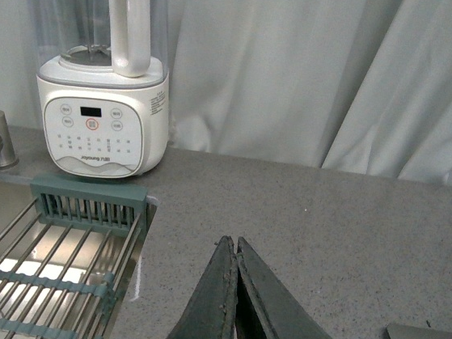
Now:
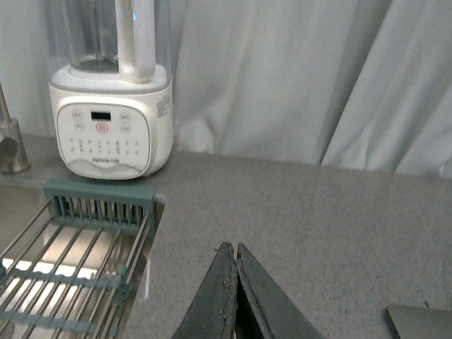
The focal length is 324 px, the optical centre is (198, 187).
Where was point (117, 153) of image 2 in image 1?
[108, 151]
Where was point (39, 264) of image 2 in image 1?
[24, 263]
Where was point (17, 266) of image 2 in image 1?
[0, 266]
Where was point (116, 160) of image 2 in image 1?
[107, 158]
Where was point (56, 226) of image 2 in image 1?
[43, 224]
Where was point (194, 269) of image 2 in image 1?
[184, 278]
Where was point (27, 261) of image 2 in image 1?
[13, 259]
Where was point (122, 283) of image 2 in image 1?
[108, 291]
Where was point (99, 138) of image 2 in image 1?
[88, 135]
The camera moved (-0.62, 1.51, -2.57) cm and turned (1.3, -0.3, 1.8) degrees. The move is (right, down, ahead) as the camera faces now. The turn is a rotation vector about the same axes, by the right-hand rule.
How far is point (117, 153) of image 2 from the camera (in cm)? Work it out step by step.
Match in image 1: (108, 151)
Lens distortion: small
With the camera's turn undone = (108, 151) rotated by (-1.3, 0.3, -1.8) degrees = (109, 161)
Shift in x = 109 - 117 = -8 px, too small to triangulate
Depth by eye ~ 52.3 cm
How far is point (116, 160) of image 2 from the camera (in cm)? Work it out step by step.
Match in image 1: (107, 158)
Lens distortion: small
With the camera's turn undone = (107, 158) rotated by (-1.3, 0.3, -1.8) degrees = (108, 168)
Shift in x = 108 - 116 = -8 px, too small to triangulate
Depth by eye ~ 53.0 cm
